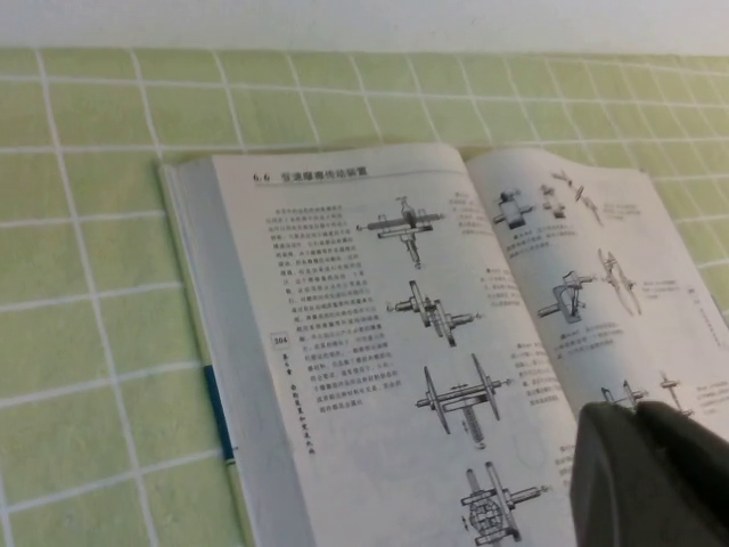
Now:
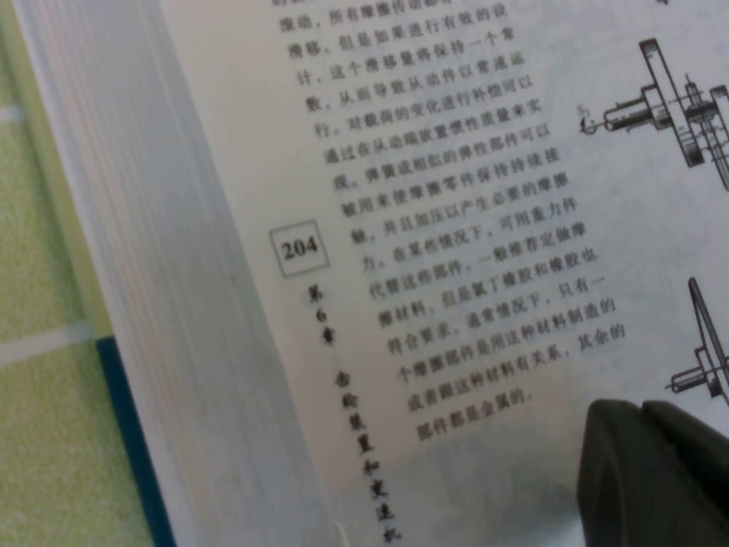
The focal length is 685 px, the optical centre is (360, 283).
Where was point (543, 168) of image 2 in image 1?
[373, 321]
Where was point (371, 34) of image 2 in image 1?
[311, 269]
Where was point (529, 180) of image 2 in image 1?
[367, 325]
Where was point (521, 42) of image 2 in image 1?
[366, 276]
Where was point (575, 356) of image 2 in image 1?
[382, 390]
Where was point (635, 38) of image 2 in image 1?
[407, 279]
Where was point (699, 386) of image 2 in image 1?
[427, 406]
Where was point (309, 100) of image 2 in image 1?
[287, 290]
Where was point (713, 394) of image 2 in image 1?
[432, 409]
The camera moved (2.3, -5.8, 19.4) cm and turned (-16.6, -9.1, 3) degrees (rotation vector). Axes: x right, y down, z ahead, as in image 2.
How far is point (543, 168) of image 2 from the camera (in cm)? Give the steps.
Same point in image 1: (373, 321)
Lens distortion: small
Without the rotation = (373, 321) rotated by (16.6, 9.1, -3) degrees = (482, 114)
Shift in x = 482 - 543 = -61 px
Pixels from centre = 482 - 360 = 122 px
Depth = (focal length · move right - pixels from centre · move ahead) / shift = (685 · 2.3 - 122 · 19.4) / (-61) = (1575.5 - 2366.8) / (-61) = -791.3 / (-61) = 13.0 cm
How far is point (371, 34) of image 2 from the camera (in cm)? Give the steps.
Same point in image 1: (311, 269)
Lens distortion: small
Without the rotation = (311, 269) rotated by (16.6, 9.1, -3) degrees = (415, 63)
Shift in x = 415 - 371 = 44 px
Pixels from centre = 415 - 360 = 55 px
Depth = (focal length · move right - pixels from centre · move ahead) / shift = (685 · 2.3 - 55 · 19.4) / 44 = (1575.5 - 1067) / 44 = 508.5 / 44 = 11.6 cm
